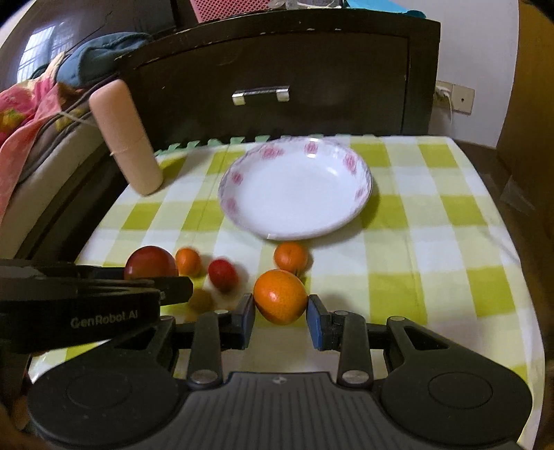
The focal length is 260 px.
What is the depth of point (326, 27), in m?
0.264
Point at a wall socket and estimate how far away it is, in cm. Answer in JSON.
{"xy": [462, 96], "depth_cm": 56.9}
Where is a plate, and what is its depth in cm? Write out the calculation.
Position in the image: (291, 188)
Edge pixels: (218, 191), (371, 185)
Apparent span = sqrt((371 - 218)^2 + (191 - 185)^2) = 153 px
Physical span ≈ 18.1 cm
Depth = focal length * physical span / apparent span = 260 * 18.1 / 153 = 30.8 cm
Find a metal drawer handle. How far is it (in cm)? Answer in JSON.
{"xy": [281, 91], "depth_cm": 34.5}
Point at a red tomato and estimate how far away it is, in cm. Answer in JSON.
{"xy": [151, 261], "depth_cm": 16.4}
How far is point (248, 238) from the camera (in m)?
0.298
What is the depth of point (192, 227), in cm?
32.1
